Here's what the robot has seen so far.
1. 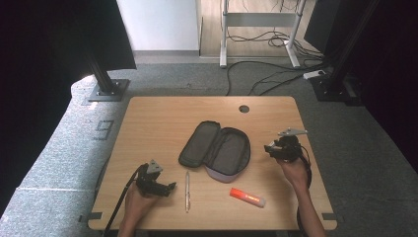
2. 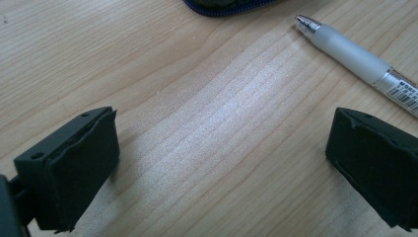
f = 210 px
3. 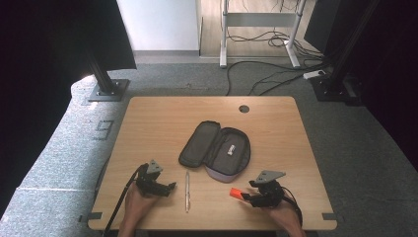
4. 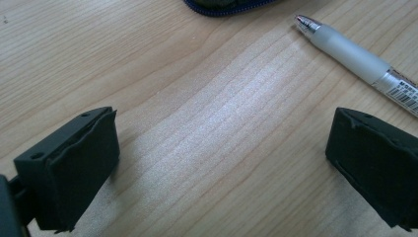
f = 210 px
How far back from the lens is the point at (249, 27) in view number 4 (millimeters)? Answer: 127 millimetres
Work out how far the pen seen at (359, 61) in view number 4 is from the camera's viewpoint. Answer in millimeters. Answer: 108 millimetres
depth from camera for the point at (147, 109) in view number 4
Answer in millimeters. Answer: 106 millimetres
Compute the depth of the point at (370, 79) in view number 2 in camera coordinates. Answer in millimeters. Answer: 107 millimetres
